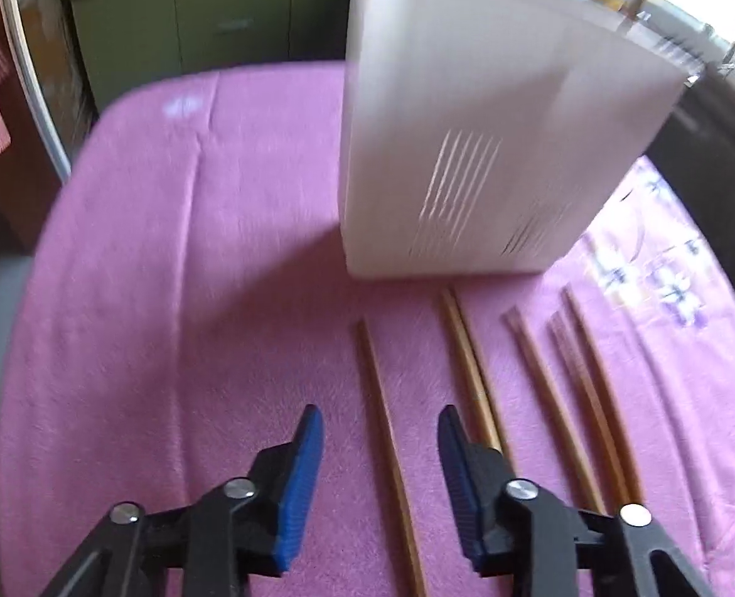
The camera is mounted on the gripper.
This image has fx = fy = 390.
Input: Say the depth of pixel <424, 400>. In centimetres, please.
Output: Roughly 17.5 cm
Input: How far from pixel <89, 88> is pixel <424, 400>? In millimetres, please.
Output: Roughly 1791 mm
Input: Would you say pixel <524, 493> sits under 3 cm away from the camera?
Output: No
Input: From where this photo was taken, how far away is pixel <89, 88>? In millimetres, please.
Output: Roughly 1121 mm
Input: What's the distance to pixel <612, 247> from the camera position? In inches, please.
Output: Roughly 10.0 in
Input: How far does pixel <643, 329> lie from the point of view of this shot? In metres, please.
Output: Roughly 0.215 m
